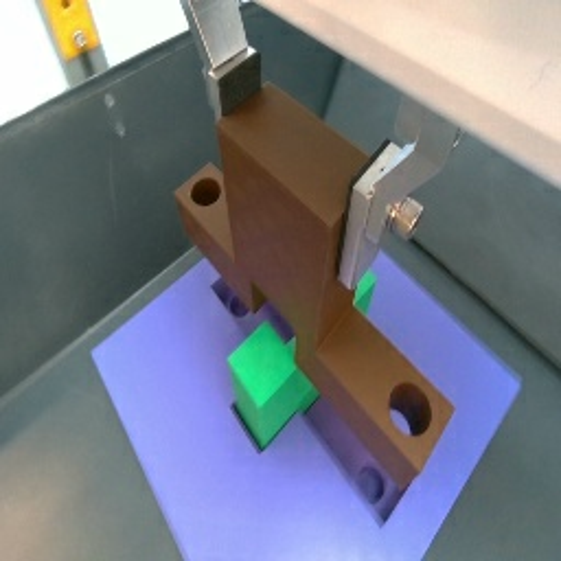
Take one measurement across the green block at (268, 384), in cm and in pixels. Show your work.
True span: about 5.6 cm
Endpoints: (236, 348), (293, 412)
Apparent span = sqrt((293 - 236)^2 + (412 - 348)^2) = 86 px
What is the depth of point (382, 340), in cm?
16.8
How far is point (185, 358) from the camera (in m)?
0.258
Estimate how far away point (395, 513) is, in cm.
20.9
